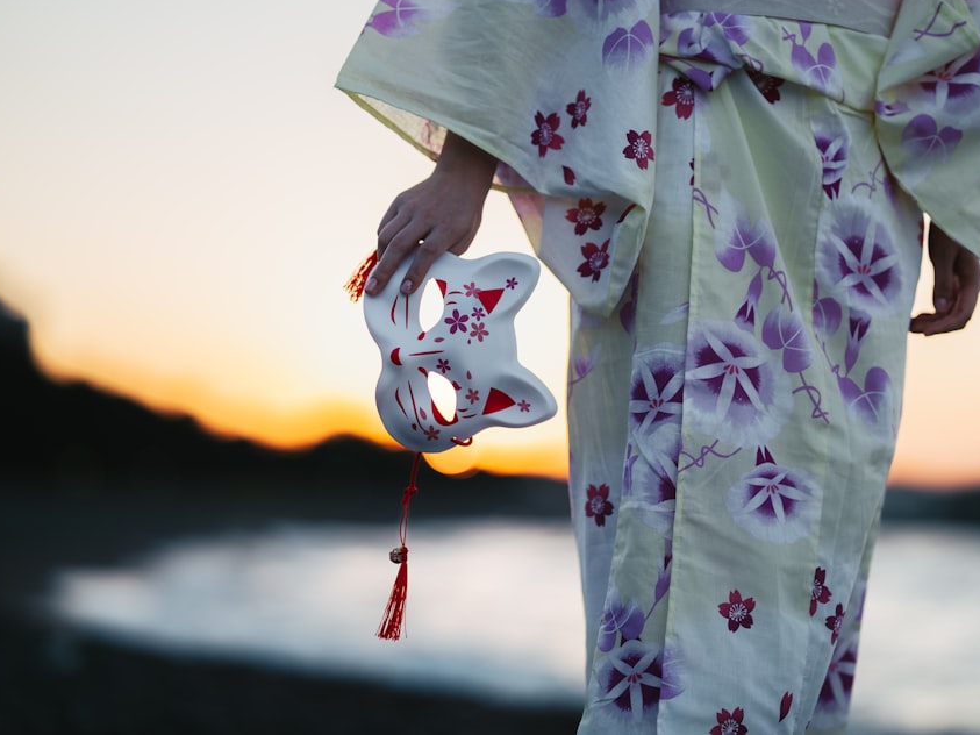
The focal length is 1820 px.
Prompt: Give the depth of the red tassel at (400,557) relative to the camera.
[a] 5 feet [b] 3 feet
Response: [a] 5 feet

Prompt: Let me know the depth of the white mask.
[a] 5 feet [b] 3 feet
Response: [a] 5 feet

Prompt: I want to know how far the surface at (927,136) is from the surface at (578,262). No need to be exact.
Response: 1 foot

Prompt: Please tell me the depth of the surface at (731,50) as seen from the camera.
[a] 5 feet [b] 3 feet
Response: [a] 5 feet

